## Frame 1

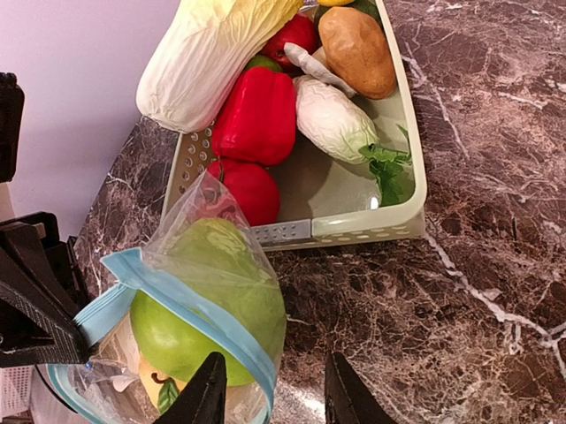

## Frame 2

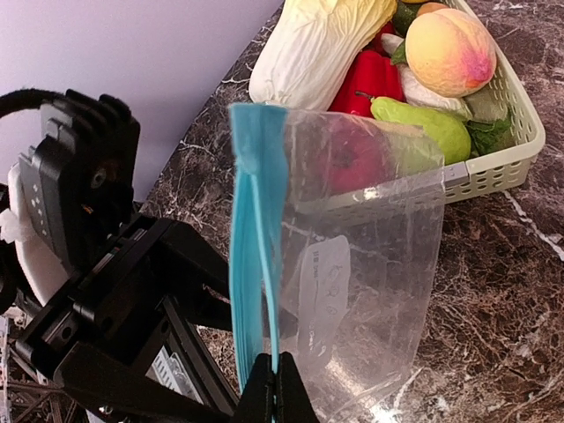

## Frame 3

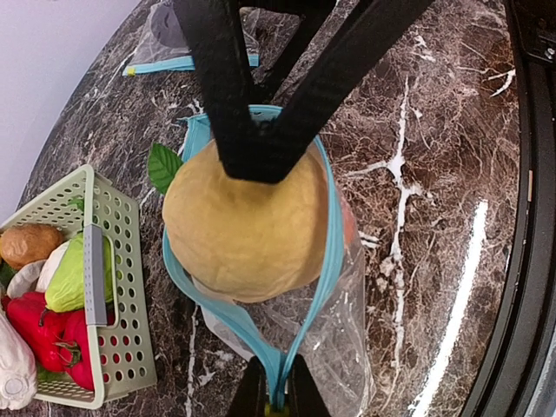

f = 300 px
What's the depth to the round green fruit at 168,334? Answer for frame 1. Approximately 10.3 cm
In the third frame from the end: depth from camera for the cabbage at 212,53 Approximately 22.1 cm
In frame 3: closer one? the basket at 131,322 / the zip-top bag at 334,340 The zip-top bag
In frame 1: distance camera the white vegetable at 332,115 Approximately 22.4 cm
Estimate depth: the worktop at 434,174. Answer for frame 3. Approximately 21.7 cm
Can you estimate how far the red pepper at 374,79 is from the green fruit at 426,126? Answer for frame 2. Approximately 7.7 cm
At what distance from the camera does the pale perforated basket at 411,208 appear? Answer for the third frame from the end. Approximately 13.8 cm
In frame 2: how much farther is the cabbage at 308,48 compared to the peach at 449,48 Approximately 5.5 cm
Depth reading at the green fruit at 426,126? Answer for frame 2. Approximately 19.5 cm
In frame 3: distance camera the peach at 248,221 Approximately 9.5 cm
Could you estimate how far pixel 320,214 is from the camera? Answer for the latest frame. Approximately 10.0 cm
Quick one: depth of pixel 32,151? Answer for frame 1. Approximately 47.6 cm
